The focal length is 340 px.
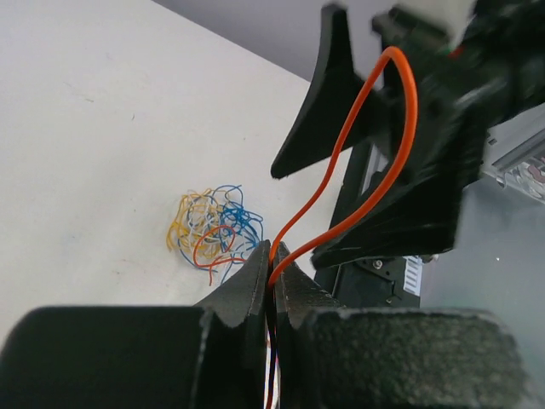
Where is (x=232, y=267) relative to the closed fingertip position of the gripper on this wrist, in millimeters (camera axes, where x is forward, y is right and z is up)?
(286, -47, -55)

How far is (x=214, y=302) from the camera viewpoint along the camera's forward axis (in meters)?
0.08

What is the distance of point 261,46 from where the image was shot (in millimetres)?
704

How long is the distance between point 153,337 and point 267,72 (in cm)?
68.1

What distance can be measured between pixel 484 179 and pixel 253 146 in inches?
19.52

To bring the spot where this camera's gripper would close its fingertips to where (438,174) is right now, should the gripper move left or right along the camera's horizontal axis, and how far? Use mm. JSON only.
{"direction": "right", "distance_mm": 77}

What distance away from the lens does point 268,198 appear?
1.663 feet

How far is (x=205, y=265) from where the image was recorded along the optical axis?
42.5cm

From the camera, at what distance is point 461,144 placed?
0.453 feet

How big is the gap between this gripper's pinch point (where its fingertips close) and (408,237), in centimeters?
7.8

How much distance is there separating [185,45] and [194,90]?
117 mm

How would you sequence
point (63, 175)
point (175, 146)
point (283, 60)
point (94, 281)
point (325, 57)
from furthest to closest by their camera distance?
point (283, 60)
point (175, 146)
point (63, 175)
point (94, 281)
point (325, 57)

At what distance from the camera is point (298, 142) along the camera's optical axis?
0.23 metres

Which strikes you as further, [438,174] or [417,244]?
[417,244]

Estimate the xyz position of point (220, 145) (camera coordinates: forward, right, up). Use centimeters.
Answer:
(52.6, -7.9, 10.5)

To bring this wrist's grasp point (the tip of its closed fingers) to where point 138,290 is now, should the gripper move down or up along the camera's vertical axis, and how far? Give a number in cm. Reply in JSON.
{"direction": "down", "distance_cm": 7.4}

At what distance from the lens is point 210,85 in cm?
58.5

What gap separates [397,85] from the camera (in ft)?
0.67

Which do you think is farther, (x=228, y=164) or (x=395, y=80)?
(x=228, y=164)

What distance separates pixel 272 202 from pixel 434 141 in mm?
370

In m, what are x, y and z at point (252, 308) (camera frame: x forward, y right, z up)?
(0.076, -0.004, -0.022)

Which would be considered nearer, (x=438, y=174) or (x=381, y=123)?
(x=438, y=174)

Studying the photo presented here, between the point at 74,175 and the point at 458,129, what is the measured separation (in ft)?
1.46

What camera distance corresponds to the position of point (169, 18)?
0.64m

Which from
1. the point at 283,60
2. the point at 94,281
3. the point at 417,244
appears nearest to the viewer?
the point at 417,244

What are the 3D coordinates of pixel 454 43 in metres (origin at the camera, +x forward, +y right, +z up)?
(0.156, 0.088, 0.081)

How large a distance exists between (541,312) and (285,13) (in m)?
0.70
